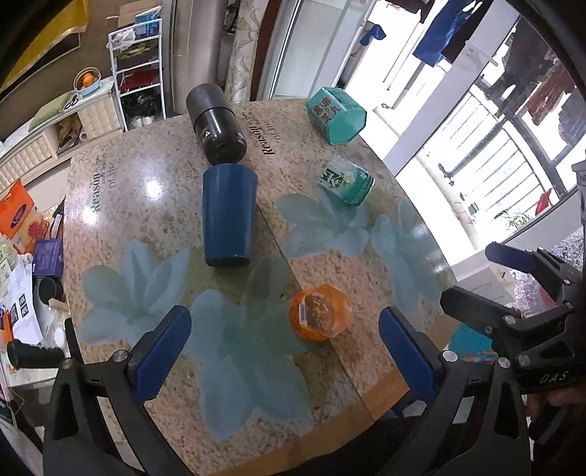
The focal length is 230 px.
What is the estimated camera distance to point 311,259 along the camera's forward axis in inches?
12.23

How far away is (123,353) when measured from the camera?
6.0cm

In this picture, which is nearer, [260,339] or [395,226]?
[260,339]

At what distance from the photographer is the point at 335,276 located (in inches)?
12.18

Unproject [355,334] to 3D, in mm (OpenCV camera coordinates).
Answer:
(91, 125, 279)

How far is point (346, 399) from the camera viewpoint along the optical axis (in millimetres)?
237

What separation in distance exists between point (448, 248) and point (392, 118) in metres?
1.640

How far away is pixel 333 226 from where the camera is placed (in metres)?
0.345

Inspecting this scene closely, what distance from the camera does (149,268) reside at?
24.5cm

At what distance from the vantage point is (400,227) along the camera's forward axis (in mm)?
389

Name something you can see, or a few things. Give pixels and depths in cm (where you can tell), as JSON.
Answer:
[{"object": "green-and-white can", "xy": [348, 181], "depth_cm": 32.8}, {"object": "dark blue cup", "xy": [228, 216], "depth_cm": 23.9}, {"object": "teal hexagonal box", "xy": [335, 114], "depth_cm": 37.2}, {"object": "black cylindrical jar", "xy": [216, 125], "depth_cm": 29.3}, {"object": "round stone-pattern table", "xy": [110, 205], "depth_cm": 25.9}, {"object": "orange glass cup", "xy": [321, 311]}]

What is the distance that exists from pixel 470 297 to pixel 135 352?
6.33 inches

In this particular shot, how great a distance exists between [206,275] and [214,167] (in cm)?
13.2

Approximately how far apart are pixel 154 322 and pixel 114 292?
6.9cm

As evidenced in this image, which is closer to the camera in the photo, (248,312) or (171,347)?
(171,347)

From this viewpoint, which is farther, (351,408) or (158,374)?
(351,408)

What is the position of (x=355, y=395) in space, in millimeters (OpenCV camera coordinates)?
(89, 205, 241)

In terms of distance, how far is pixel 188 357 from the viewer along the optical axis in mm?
215
